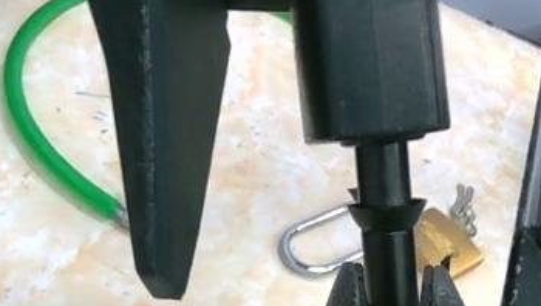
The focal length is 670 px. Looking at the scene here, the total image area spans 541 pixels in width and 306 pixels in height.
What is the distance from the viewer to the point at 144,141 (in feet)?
0.393

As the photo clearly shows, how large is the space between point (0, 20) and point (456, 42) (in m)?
0.425

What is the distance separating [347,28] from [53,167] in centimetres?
38.3

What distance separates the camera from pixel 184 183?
13.4cm

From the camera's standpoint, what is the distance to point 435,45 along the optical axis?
100 millimetres

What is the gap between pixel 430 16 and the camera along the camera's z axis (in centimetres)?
10.0

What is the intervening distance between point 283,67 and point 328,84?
0.503m

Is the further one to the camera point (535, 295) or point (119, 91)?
point (535, 295)

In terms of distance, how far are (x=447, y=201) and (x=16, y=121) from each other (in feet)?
1.018

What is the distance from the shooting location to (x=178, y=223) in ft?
0.431

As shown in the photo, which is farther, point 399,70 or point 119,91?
point 119,91

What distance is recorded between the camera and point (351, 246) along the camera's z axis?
0.462m

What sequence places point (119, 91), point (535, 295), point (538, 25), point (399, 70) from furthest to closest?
1. point (538, 25)
2. point (535, 295)
3. point (119, 91)
4. point (399, 70)

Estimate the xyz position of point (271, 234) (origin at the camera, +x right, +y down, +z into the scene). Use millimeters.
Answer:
(2, 55, 457)

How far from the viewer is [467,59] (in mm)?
683

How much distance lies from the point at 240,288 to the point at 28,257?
0.120 m

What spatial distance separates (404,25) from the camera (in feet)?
0.325

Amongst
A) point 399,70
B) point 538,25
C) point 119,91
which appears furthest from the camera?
point 538,25

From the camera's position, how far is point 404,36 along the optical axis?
0.099 m

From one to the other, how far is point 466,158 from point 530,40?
0.335 metres

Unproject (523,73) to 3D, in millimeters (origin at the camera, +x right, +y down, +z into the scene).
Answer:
(270, -87, 688)

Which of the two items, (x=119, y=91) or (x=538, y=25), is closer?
(x=119, y=91)

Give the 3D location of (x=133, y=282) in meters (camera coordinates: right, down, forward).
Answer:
(-0.078, 0.076, 0.410)
